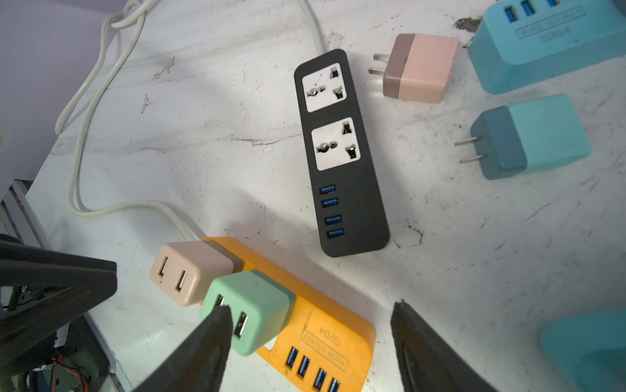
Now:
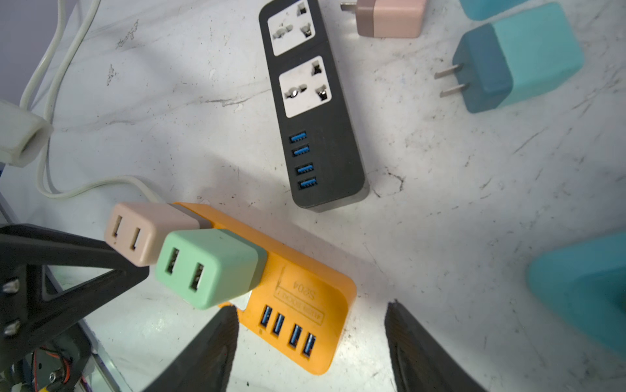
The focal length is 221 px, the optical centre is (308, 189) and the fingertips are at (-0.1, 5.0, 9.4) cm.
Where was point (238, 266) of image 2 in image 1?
[274, 313]
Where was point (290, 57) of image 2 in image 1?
[323, 115]
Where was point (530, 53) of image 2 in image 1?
[543, 138]
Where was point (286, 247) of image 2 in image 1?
[309, 288]
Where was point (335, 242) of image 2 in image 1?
[356, 286]
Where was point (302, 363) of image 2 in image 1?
out of view
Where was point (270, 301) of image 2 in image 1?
[296, 343]
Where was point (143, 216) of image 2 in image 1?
[189, 260]
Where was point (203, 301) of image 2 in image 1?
[246, 348]
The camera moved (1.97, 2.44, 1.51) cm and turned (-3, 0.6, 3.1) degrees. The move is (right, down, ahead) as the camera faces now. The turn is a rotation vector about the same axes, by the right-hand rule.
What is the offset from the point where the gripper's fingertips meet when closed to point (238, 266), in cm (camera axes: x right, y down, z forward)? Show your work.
In image 1: (274, 313)
Lens distortion: small
With the camera's turn undone = (274, 313) rotated by (3, -0.6, -3.1) degrees = (279, 300)
Disparity in x = 279 − 238 = 41 px
Pixels from centre = 279 − 308 = -29 px
Depth = (focal length × move right − pixels from centre × move ahead) / disparity = (221 × 1.97 − (-29) × 1.51) / 41 = (435.37 − (-43.79)) / 41 = 479.16 / 41 = 11.7 cm
Right of the camera ≈ -3.7 cm
Down from the camera ≈ 3.8 cm
Offset = (right, down, depth) − fingertips = (-3.7, 3.8, 11.7) − (-0.1, 5.0, 9.4) = (-3.6, -1.2, 2.3) cm
Between the fingers? no
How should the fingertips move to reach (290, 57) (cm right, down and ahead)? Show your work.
In image 1: (323, 115)
Lens distortion: small
With the camera's turn undone = (323, 115) rotated by (3, -0.6, -3.1) degrees = (317, 101)
Disparity in y = 101 − 57 = 44 px
Pixels from centre = 101 − 189 = -88 px
Depth = (focal length × move down − pixels from centre × move ahead) / disparity = (221 × 2.44 − (-88) × 1.51) / 44 = (539.24 − (-132.88)) / 44 = 672.12 / 44 = 15.3 cm
Right of the camera ≈ -1.3 cm
Down from the camera ≈ -8.5 cm
Offset = (right, down, depth) − fingertips = (-1.3, -8.5, 15.3) − (-0.1, 5.0, 9.4) = (-1.2, -13.5, 5.9) cm
Between the fingers? no
